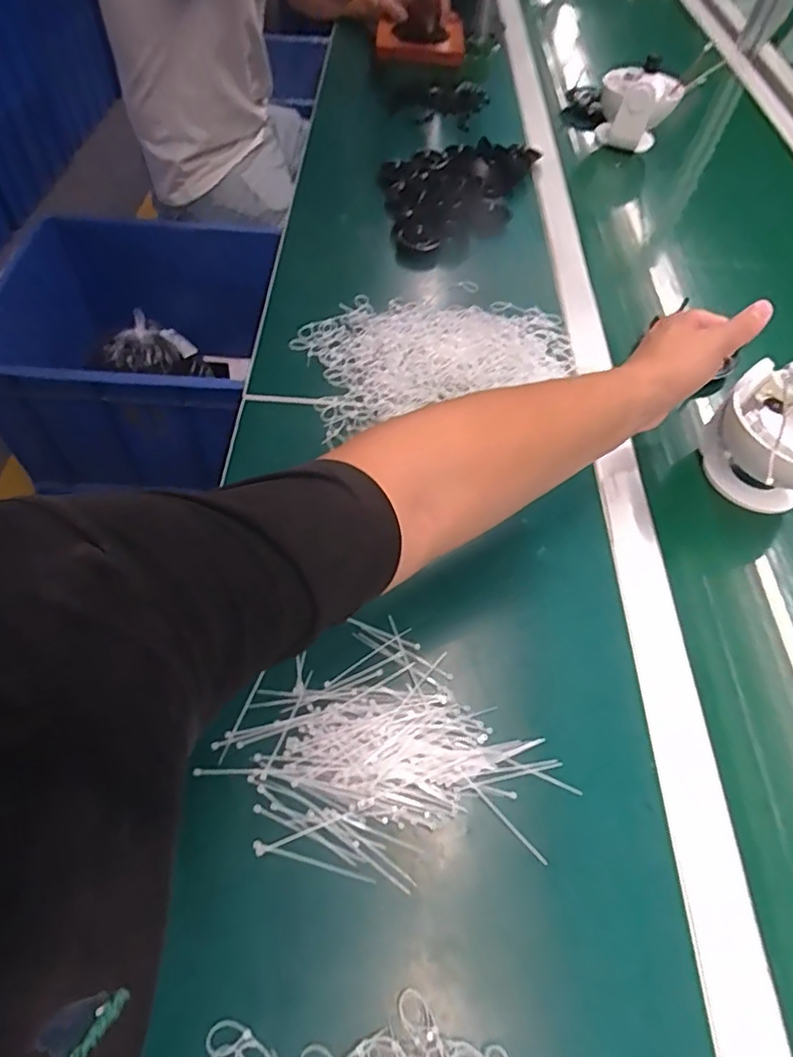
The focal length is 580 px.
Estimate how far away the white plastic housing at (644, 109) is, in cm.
92.9
